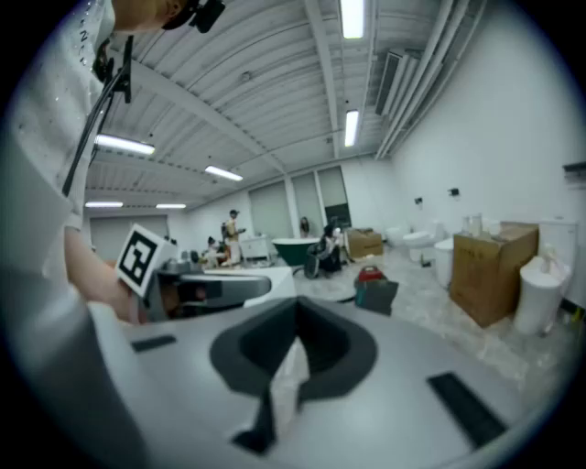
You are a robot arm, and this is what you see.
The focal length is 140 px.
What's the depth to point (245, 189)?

Somewhere near 188.2 inches.

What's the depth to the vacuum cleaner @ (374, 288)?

Somewhere near 39.1 inches.

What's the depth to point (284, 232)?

Somewhere near 183.5 inches.

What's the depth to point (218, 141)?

Somewhere near 88.5 inches.

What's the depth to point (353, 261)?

Somewhere near 105.7 inches.

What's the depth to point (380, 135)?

Somewhere near 109.7 inches.

